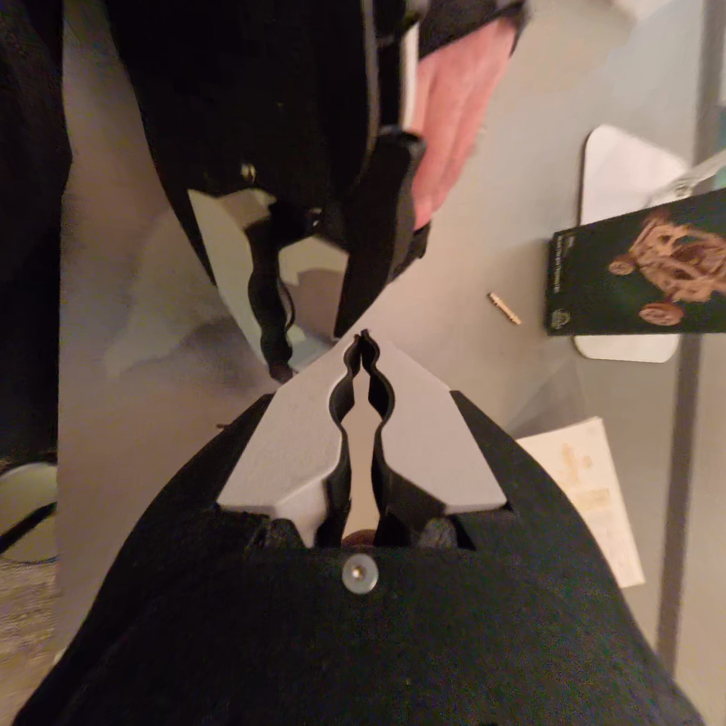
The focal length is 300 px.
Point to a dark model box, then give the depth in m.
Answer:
(636, 275), 0.224 m

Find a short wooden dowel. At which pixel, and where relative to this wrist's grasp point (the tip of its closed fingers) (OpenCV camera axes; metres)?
(504, 308), offset (0.123, -0.032, 0.112)

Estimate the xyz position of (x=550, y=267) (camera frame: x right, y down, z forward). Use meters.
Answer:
(0.169, -0.086, 0.275)

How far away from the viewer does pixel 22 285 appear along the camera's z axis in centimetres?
15.9

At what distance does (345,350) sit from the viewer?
115 mm

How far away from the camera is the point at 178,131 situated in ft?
0.285

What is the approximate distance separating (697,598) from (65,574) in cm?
66.8

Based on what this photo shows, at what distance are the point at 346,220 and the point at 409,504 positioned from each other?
2.94 inches

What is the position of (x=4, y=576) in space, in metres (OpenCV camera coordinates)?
(-0.788, 0.468, 0.669)

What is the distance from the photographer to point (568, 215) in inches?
11.44

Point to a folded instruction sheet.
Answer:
(581, 499)

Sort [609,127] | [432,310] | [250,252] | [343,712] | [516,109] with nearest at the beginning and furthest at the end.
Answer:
[343,712] < [250,252] < [432,310] < [516,109] < [609,127]

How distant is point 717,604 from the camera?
0.413 metres

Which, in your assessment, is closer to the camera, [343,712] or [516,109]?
[343,712]

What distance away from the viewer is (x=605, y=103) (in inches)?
11.85

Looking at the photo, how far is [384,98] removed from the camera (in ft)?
0.215

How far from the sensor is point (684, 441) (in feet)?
1.217

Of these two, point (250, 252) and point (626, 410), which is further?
point (626, 410)

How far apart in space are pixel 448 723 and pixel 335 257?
97 mm

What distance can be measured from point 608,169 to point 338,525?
41.2cm
